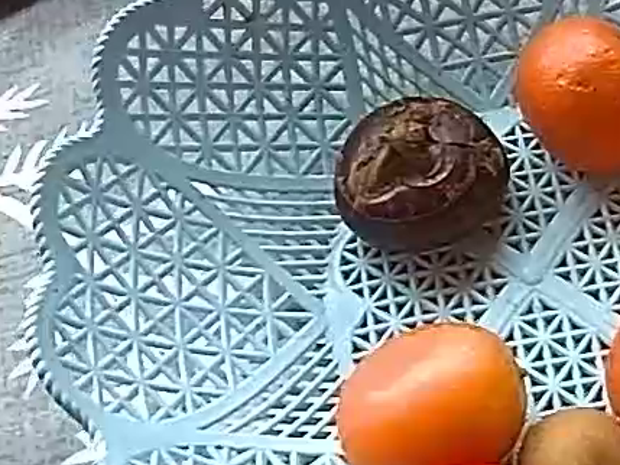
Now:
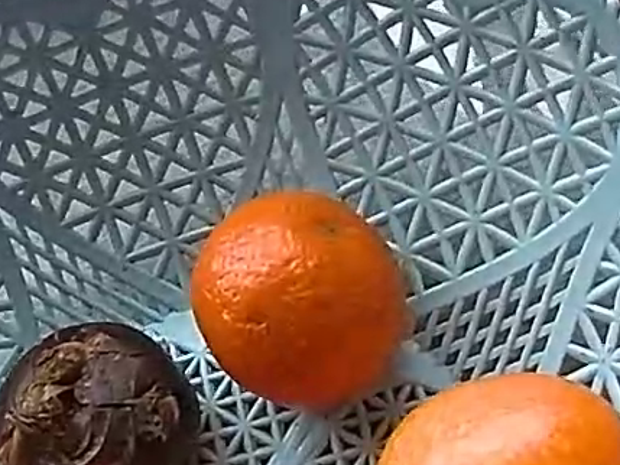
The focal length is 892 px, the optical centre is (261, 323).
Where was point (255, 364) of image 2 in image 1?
[572, 124]
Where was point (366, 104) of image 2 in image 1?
out of view
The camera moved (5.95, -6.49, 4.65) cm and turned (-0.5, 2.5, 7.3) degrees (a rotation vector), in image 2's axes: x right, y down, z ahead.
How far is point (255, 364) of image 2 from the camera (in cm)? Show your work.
Same point in image 1: (572, 124)
Lens distortion: too large to triangulate
Estimated depth ≈ 15.6 cm
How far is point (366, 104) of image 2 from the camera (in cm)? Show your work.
Same point in image 1: out of view, so can't triangulate
Estimated depth ≈ 16.9 cm
